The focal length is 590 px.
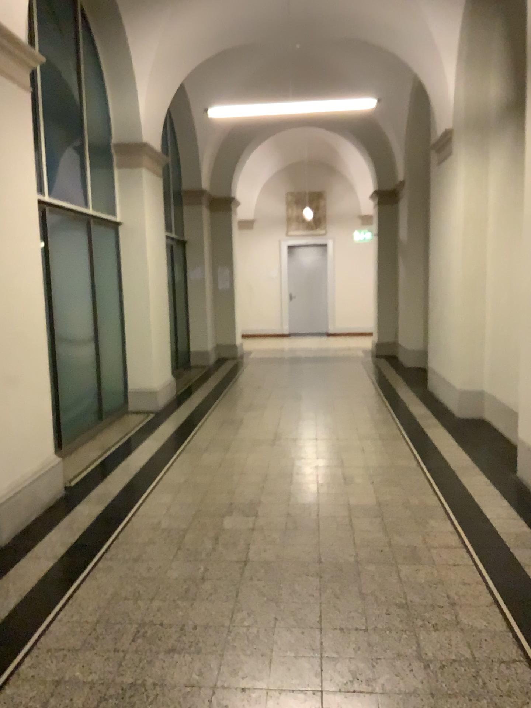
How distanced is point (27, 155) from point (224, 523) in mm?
2645

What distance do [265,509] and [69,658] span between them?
5.59 feet

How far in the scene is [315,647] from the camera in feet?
8.02

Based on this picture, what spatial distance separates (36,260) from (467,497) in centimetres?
326

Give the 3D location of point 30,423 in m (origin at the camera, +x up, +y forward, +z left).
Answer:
(-0.50, 3.88, 1.53)

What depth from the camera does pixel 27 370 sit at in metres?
3.84

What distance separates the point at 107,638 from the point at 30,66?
330 centimetres

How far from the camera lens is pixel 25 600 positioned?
9.29 feet

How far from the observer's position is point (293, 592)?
287 centimetres

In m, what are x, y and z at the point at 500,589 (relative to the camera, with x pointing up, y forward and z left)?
(-1.17, 2.86, -1.14)

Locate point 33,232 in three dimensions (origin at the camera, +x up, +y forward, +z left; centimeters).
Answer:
(74, 384, 150)

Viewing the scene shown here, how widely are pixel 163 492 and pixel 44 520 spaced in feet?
2.70

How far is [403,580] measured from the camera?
2.95m

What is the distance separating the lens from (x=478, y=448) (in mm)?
4898

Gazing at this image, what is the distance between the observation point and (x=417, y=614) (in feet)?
8.71

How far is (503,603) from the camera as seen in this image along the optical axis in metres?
2.74

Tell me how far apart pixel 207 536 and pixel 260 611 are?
0.86 m

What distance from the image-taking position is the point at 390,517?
3727 millimetres
